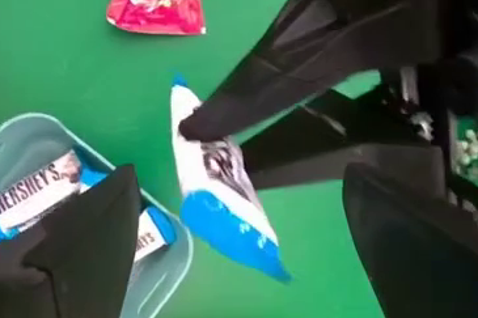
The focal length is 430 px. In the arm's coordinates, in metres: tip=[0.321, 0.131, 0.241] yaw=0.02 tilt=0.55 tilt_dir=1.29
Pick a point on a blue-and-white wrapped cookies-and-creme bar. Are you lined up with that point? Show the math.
Blue-and-white wrapped cookies-and-creme bar: pixel (224, 182)
Spot straight below the gripper: (240, 192)
Offset right in the picture ≈ -0.004 m
Offset up in the picture ≈ 0.002 m
Picture right, in the arm's axes = (cos(yaw), sin(yaw)) = (cos(0.02), sin(0.02)) = (1.000, 0.020)
Picture up, in the arm's axes = (-sin(yaw), cos(yaw)) = (-0.020, 1.000)
Move = offset right * picture right + offset up * picture up = -0.004 * (1.000, 0.020) + 0.002 * (-0.020, 1.000) = (-0.004, 0.002) m
Target = tip + move = (0.321, 0.131) + (-0.004, 0.002) = (0.317, 0.133) m
Length of the move = sqrt((-0.004)^2 + 0.002^2) = 0.004 m
Lined up (within 0.02 m)? 0.004 < 0.02, so yes
